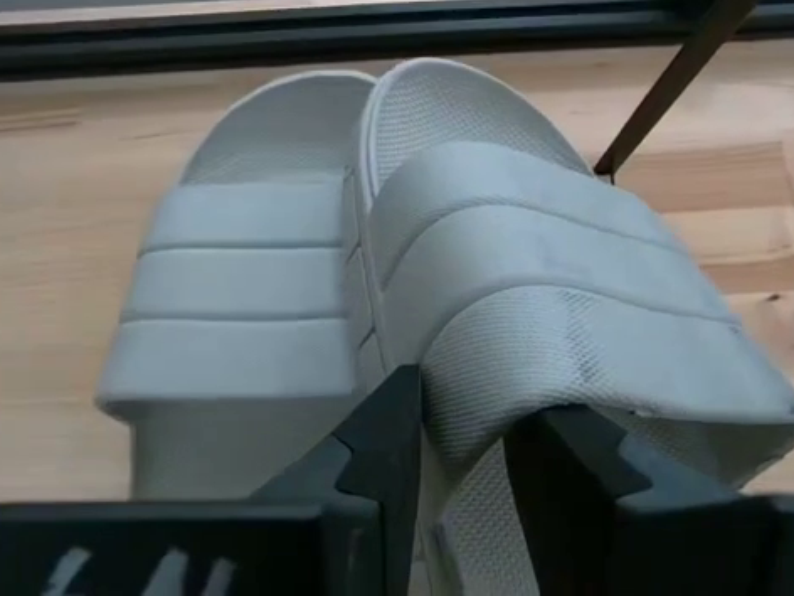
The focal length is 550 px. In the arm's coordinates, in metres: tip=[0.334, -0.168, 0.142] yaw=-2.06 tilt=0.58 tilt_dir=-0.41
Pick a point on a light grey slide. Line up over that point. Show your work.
Light grey slide: at (574, 310)
Spot straight below the gripper: (468, 388)
Gap right in the picture ~ 0.018 m
Gap up in the picture ~ 0.012 m
Picture right, in the arm's axes = (cos(yaw), sin(yaw)) = (cos(-2.06), sin(-2.06)) = (-0.470, -0.883)
Picture up, in the arm's axes = (-sin(yaw), cos(yaw)) = (0.883, -0.470)
Move = gap right * picture right + gap up * picture up = 0.018 * (-0.470, -0.883) + 0.012 * (0.883, -0.470) = (0.002, -0.022) m
Target = tip + move = (0.334, -0.168) + (0.002, -0.022) = (0.336, -0.190) m
Length of the move = sqrt(0.002**2 + (-0.022)**2) = 0.022 m
Lined up before the move (within 0.02 m)? 0.022 >= 0.02, so no
